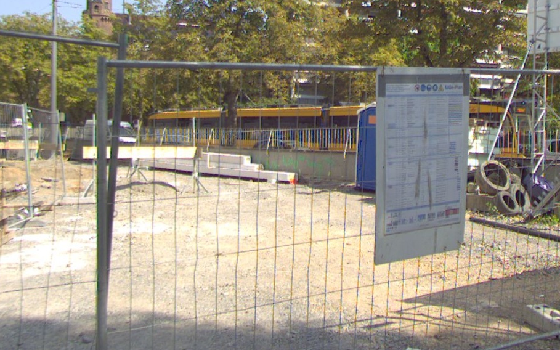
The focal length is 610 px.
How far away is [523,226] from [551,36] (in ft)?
18.9

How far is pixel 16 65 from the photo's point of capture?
171 feet

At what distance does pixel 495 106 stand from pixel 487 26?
9.51 m

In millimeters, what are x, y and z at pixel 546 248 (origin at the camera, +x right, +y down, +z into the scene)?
(3740, 993, 8426)

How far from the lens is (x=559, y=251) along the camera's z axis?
8.03m

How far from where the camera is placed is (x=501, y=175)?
1231 cm

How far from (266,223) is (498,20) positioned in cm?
1300

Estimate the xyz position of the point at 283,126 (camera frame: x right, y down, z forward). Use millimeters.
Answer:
(22, -240, 3093)

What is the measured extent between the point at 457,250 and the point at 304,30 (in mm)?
20275

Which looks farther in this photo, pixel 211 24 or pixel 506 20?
pixel 211 24

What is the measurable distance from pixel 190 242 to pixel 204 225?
1330 mm

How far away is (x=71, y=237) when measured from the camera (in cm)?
920

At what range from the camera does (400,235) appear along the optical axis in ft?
30.8

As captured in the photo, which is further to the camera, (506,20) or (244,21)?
(244,21)

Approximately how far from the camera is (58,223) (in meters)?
10.4

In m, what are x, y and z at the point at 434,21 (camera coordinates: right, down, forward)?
(4.91, -4.68, 19.06)

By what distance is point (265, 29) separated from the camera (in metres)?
30.9

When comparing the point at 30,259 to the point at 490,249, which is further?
the point at 490,249

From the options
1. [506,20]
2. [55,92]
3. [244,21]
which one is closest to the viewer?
[506,20]

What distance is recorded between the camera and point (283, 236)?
364 inches

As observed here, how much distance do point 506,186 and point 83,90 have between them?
105 ft

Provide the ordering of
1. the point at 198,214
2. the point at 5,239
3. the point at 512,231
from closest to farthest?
the point at 5,239 → the point at 512,231 → the point at 198,214

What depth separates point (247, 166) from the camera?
22.6m
